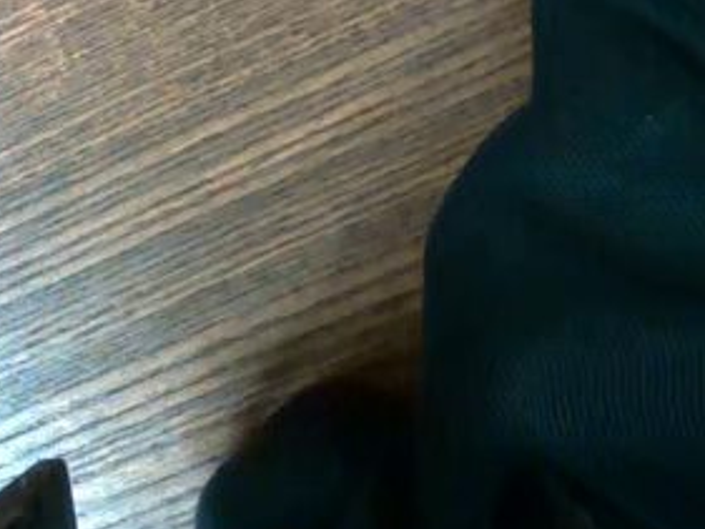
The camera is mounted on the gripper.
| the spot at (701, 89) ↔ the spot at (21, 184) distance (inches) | 4 |
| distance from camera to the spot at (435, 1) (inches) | 5 |
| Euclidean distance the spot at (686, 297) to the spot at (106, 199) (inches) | 3 |
